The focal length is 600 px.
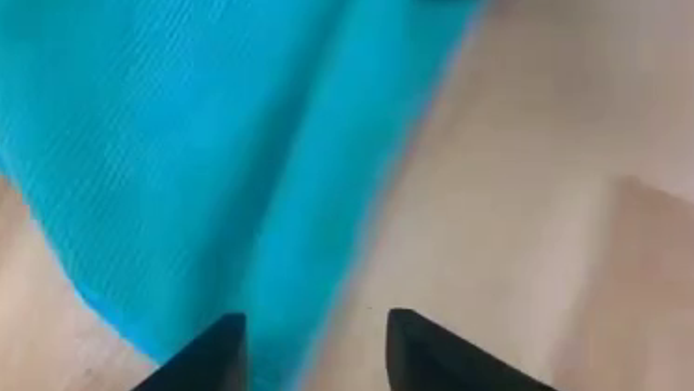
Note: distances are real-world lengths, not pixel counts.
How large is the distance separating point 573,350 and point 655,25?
9.7 centimetres

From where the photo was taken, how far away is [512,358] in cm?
15.7

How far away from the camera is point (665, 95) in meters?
0.184

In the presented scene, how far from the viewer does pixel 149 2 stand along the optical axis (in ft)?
0.493

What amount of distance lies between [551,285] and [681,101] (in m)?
0.066

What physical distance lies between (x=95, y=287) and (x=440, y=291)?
0.281 ft

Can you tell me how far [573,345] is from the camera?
0.161m

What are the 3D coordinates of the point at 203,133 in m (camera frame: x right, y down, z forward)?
(-0.036, -0.015, 0.146)

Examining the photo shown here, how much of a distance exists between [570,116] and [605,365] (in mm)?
67

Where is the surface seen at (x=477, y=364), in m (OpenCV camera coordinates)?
(0.017, 0.023, 0.083)

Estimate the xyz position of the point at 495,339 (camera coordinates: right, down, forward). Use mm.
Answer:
(37, 37, 157)

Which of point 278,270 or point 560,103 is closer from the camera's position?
point 278,270

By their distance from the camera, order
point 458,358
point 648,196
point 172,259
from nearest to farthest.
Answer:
1. point 458,358
2. point 172,259
3. point 648,196

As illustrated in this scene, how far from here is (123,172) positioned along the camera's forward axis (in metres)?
0.138

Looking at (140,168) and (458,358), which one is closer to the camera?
(458,358)

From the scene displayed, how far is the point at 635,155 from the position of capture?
0.178 metres

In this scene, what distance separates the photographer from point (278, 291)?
14.2 cm

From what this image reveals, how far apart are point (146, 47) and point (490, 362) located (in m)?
0.111

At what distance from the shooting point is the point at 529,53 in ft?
0.593

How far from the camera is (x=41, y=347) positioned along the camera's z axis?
0.137 metres

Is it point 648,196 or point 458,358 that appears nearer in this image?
point 458,358

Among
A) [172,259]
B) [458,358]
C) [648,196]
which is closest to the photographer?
[458,358]

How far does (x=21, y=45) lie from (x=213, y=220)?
63mm
